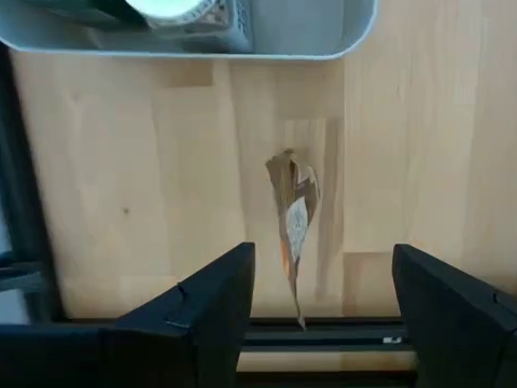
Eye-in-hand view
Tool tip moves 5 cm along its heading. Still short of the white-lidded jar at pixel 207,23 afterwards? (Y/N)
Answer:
Y.
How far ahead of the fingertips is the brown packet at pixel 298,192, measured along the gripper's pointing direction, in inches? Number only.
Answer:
4.0
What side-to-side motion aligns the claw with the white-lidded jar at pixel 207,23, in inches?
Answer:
1.9 to the left
